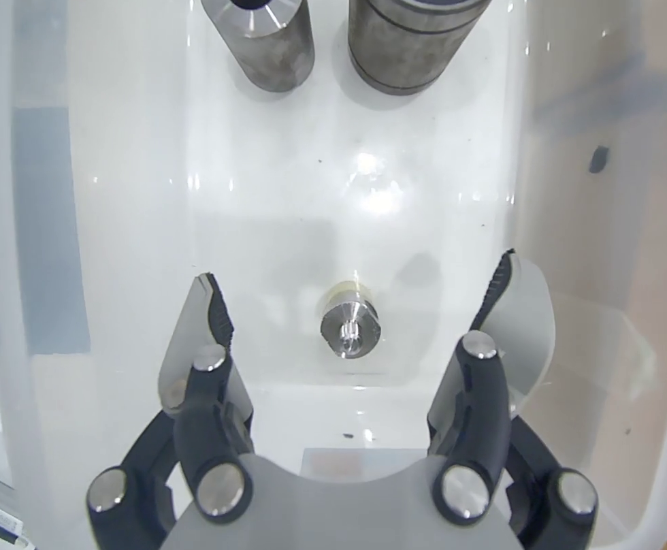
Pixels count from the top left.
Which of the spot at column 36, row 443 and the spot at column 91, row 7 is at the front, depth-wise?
Of the spot at column 36, row 443 and the spot at column 91, row 7, the lower depth value goes to the spot at column 36, row 443.
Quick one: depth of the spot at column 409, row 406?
The spot at column 409, row 406 lies at roughly 191 mm from the camera.
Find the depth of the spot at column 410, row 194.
The distance from the camera to the spot at column 410, row 194 is 170 mm.
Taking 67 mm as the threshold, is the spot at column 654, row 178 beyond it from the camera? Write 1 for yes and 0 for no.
1
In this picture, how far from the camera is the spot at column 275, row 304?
The distance between the camera and the spot at column 275, row 304 comes out to 183 mm.
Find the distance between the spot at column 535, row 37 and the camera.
The spot at column 535, row 37 appears at a camera distance of 148 mm.
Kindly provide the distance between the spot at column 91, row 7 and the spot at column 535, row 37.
Measured point to point, the spot at column 91, row 7 and the spot at column 535, row 37 are 198 mm apart.
